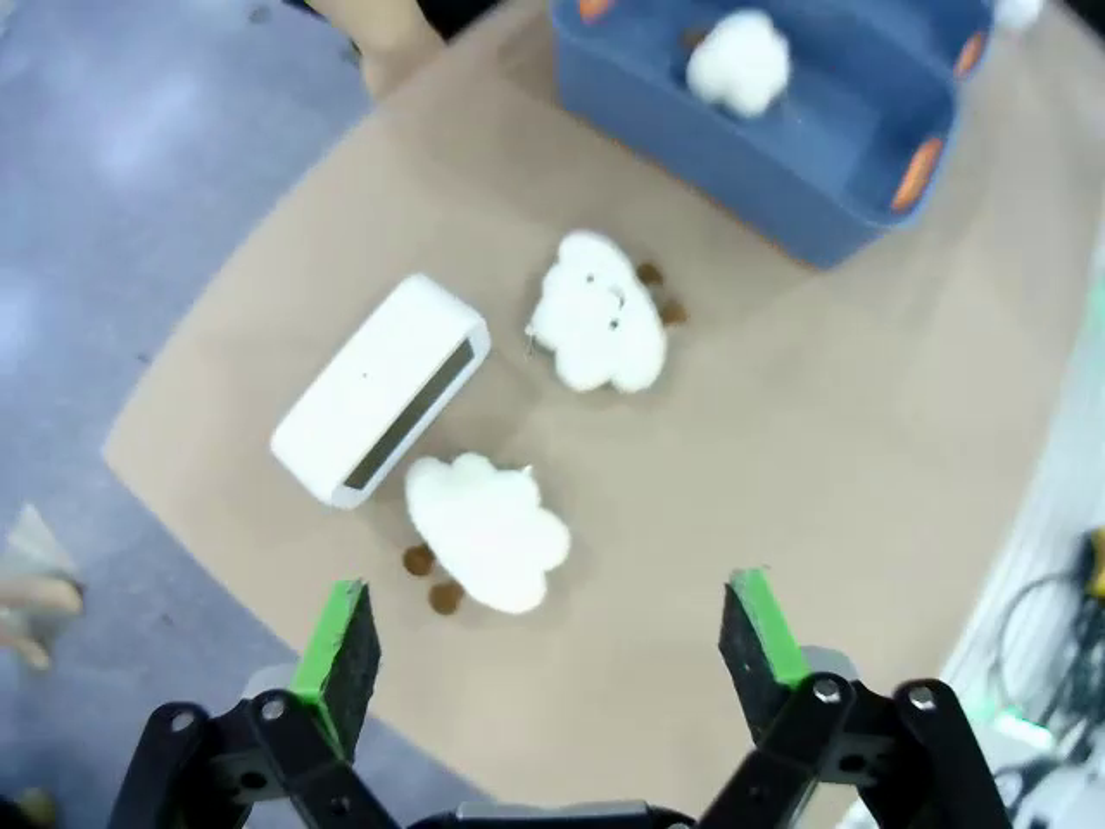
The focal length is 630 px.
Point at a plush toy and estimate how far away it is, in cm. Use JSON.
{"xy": [480, 518], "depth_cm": 34.3}
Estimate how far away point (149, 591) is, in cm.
118.2
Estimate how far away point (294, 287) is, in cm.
40.3
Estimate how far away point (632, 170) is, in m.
0.430
